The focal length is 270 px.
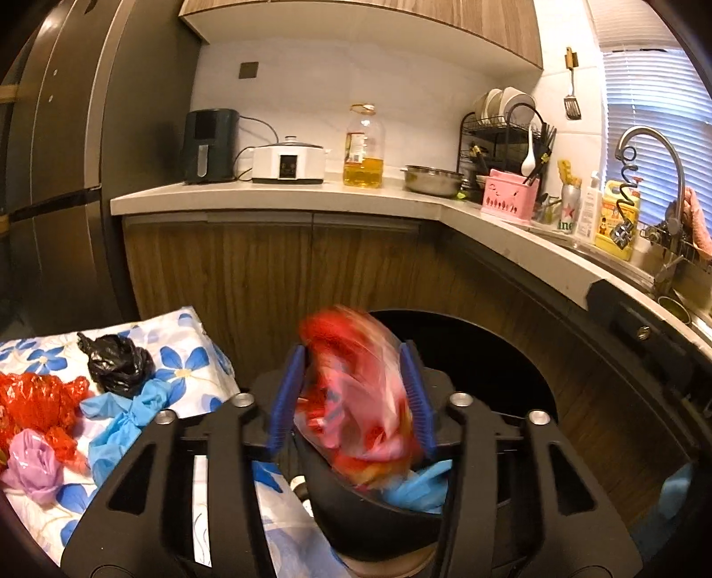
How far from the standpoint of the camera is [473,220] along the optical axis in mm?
522

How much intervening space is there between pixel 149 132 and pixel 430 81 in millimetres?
1243

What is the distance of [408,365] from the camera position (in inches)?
4.01

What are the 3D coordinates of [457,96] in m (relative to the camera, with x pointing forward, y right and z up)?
(1.049, 0.524, 0.935)

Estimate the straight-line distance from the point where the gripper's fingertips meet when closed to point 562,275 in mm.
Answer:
328

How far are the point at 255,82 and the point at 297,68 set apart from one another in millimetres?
201

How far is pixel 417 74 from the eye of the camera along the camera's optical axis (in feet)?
3.242

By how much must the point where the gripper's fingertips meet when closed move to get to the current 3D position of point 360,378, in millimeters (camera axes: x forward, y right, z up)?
(-13, 4, -8)

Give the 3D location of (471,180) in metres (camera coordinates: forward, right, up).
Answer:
(1.145, 0.566, 0.493)

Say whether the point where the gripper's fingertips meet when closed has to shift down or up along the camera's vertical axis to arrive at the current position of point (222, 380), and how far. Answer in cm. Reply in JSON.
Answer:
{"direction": "down", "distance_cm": 8.4}

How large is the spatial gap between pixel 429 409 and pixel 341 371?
5.1cm

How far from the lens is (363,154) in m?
0.924

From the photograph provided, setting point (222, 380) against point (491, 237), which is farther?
point (491, 237)

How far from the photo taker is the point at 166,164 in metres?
0.830

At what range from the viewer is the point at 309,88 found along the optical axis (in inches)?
38.27

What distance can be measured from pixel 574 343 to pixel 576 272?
101 mm

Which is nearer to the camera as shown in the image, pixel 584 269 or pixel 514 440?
pixel 514 440

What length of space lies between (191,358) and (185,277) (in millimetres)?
509

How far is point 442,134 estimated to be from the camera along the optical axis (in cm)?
113.1

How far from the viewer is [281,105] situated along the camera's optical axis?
98.8 cm

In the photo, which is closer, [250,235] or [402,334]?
[402,334]

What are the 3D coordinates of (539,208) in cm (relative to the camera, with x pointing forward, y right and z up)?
(84.9, 72.5, 29.1)

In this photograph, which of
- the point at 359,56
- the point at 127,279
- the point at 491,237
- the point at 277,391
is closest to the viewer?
the point at 277,391

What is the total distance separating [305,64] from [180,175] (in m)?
0.757

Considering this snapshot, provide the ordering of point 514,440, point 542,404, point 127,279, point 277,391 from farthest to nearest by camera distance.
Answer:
point 127,279
point 542,404
point 277,391
point 514,440

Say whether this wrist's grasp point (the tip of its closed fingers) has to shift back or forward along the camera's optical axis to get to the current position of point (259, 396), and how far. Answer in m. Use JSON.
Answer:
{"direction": "back", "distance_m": 0.048}

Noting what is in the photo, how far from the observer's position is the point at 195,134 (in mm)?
773
